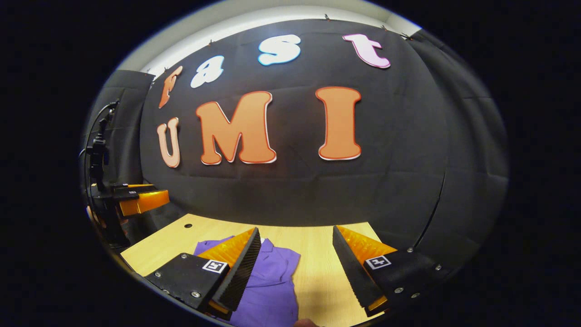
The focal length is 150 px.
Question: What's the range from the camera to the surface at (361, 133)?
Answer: 0.473 metres

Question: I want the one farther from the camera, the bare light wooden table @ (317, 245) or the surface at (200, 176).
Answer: The surface at (200, 176)

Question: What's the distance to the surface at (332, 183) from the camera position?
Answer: 0.560 metres

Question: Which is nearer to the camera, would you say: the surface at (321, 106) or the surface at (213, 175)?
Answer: The surface at (321, 106)

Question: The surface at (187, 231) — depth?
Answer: 0.557 metres

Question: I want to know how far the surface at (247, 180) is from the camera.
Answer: 0.593 metres

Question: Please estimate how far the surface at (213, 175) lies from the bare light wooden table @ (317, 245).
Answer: 0.567 metres

